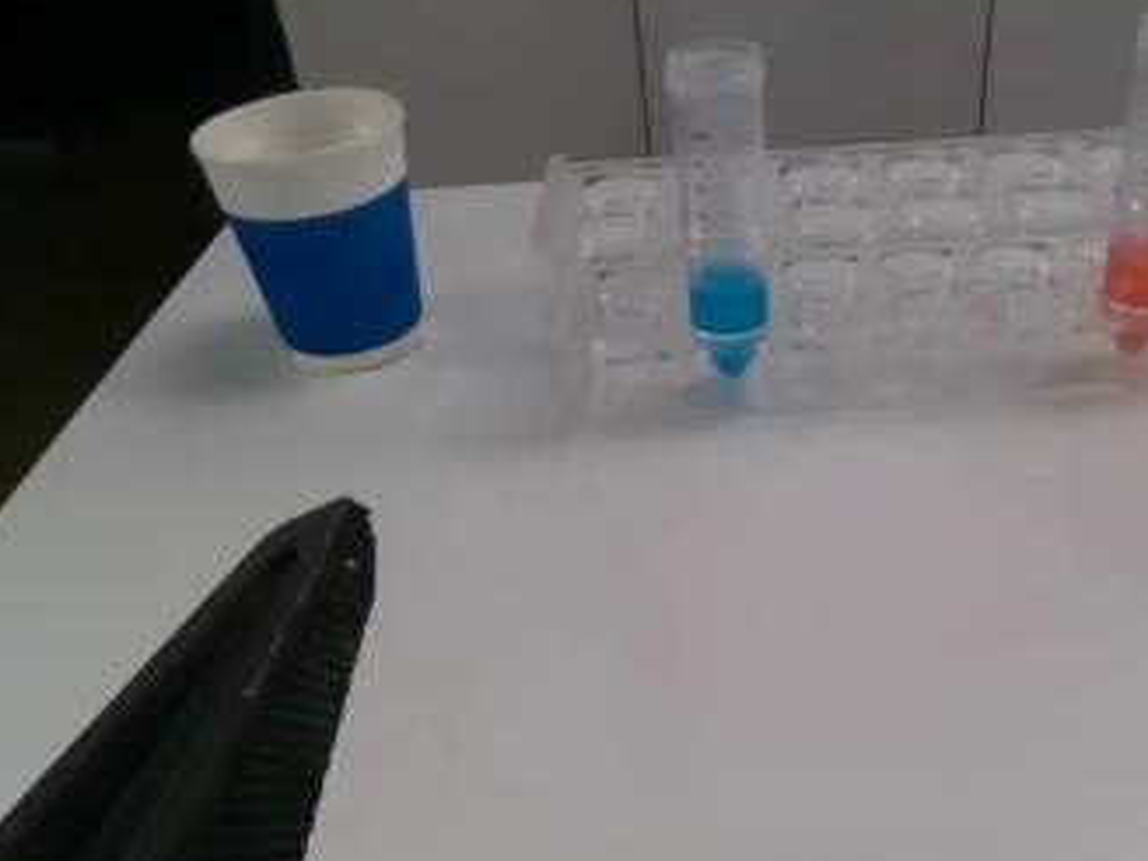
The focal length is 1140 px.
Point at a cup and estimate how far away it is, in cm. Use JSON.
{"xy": [323, 274], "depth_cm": 42.9}
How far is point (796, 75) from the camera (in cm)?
132.2
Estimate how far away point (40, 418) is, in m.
1.988
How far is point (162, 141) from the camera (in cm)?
296.9
